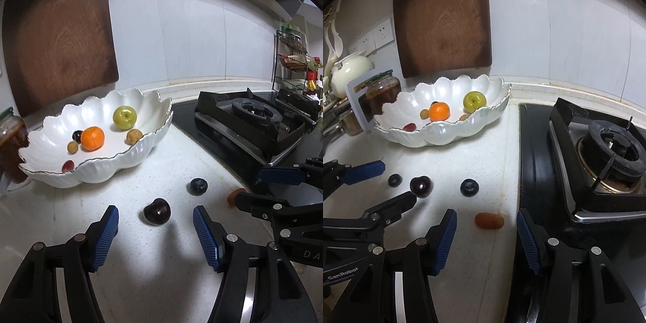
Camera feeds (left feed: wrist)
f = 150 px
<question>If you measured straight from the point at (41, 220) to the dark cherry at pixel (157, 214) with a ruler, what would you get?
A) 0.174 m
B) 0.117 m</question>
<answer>A</answer>
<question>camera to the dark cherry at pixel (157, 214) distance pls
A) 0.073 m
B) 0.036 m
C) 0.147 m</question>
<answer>C</answer>
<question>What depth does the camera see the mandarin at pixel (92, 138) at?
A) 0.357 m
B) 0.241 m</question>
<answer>B</answer>
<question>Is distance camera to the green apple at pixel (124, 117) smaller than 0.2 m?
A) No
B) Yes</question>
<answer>A</answer>
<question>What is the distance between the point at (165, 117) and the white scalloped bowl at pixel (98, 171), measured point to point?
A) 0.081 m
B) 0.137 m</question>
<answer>B</answer>
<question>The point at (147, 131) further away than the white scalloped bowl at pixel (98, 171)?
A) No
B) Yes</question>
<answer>B</answer>
